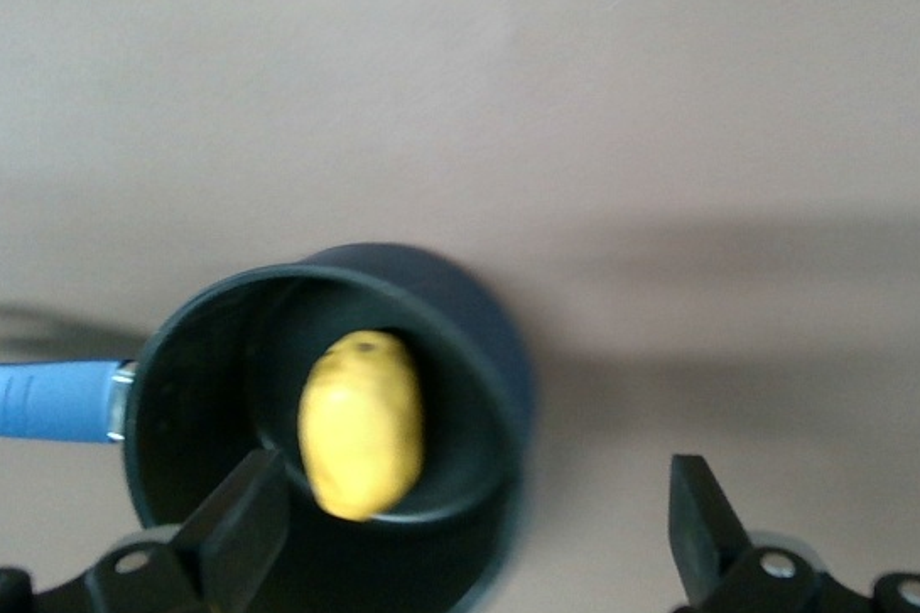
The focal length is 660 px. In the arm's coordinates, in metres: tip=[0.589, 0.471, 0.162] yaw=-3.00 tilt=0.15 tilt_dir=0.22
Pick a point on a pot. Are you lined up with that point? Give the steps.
Pot: at (203, 379)
Where the gripper would land: (549, 309)
Error right in the image ≈ -0.157 m
Error up in the image ≈ -0.025 m
Image right, in the arm's axes = (cos(yaw), sin(yaw)) = (cos(-3.00), sin(-3.00)) = (-0.990, -0.141)
Image up, in the arm's axes = (-sin(yaw), cos(yaw)) = (0.141, -0.990)
Move = error right × image right + error up × image up = -0.157 × (-0.990, -0.141) + (-0.025) × (0.141, -0.990) = (0.152, 0.047) m
Target = tip + move = (0.589, 0.471) + (0.152, 0.047) = (0.741, 0.518) m
Length of the move = √(0.152² + 0.047²) = 0.159 m
Lined up (within 0.02 m)? 0.159 ≥ 0.02, so no
